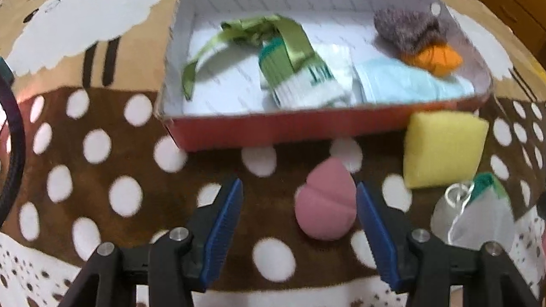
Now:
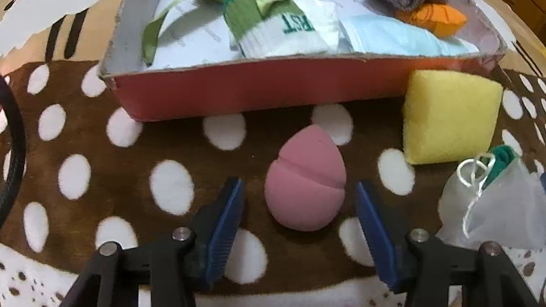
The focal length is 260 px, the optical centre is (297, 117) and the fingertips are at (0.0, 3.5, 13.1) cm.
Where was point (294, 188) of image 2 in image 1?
[317, 207]
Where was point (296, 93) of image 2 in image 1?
[318, 131]
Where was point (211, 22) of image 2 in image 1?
[242, 62]
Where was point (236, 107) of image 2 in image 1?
[268, 141]
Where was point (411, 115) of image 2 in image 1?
[410, 148]
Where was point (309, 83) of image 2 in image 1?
[329, 124]
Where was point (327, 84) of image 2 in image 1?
[343, 124]
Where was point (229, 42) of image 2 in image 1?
[260, 83]
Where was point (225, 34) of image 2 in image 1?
[256, 75]
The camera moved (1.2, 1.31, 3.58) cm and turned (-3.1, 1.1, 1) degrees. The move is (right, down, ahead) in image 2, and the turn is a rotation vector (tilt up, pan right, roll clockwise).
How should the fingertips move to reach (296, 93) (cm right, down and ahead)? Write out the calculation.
In image 1: (318, 131)
Lens distortion: small
Corrected for the turn = (318, 131) rotated by (3.1, -1.1, -1) degrees = (313, 117)
Disparity in y = 117 − 93 = 24 px
Pixels from centre = 117 − 117 = 0 px
Depth = (focal length × move down − pixels from centre × move ahead) ÷ disparity = (260 × 1.31 − 0 × 3.58) ÷ 24 = (340.6 − 0) ÷ 24 = 340.6 ÷ 24 = 14.2 cm
Right of the camera = (x − centre x) × depth ÷ focal length = (296 − 297) × 14.2 ÷ 260 = -0.1 cm
Down from the camera = (y − centre y) × depth ÷ focal length = (93 − 117) × 14.2 ÷ 260 = -1.3 cm
Offset = (right, down, depth) − fingertips = (-0.1, -1.3, 14.2) − (0.0, 3.5, 13.1) = (-0.1, -4.8, 1.1) cm
Between the fingers? no
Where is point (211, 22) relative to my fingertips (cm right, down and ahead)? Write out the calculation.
In image 1: (242, 62)
Lens distortion: too large to triangulate
Estimated depth ≈ 18.2 cm
Right of the camera ≈ -6.6 cm
Down from the camera ≈ -7.3 cm
Offset = (right, down, depth) − fingertips = (-6.6, -7.3, 18.2) − (0.0, 3.5, 13.1) = (-6.6, -10.8, 5.1) cm
Between the fingers? no
